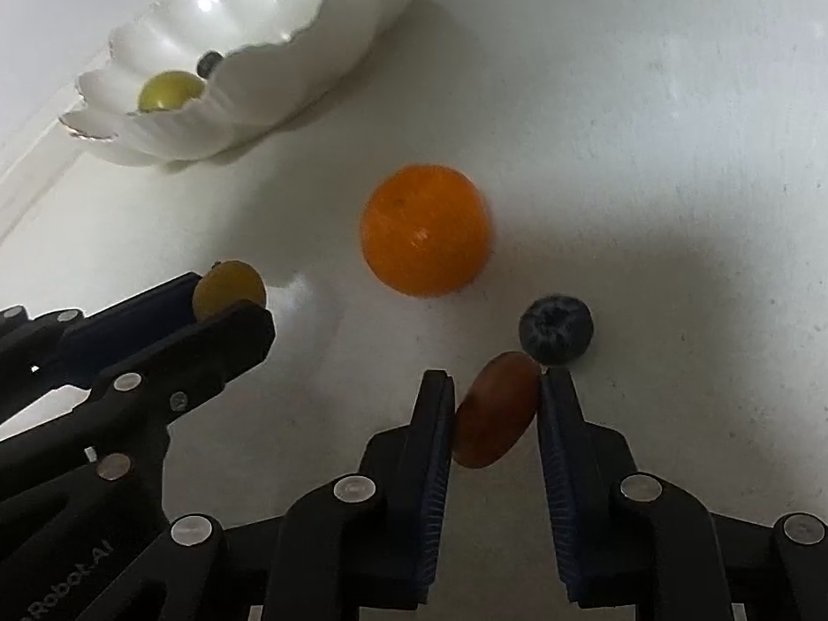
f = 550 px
What's the small red oval fruit at 494,413's width? Use mm. Digits only.
16
Which object, the scalloped bowl or the small red oval fruit at 494,413, has more distance to the camera?
scalloped bowl
the orange fruit at 425,226, width
Use mm. Digits only.
44
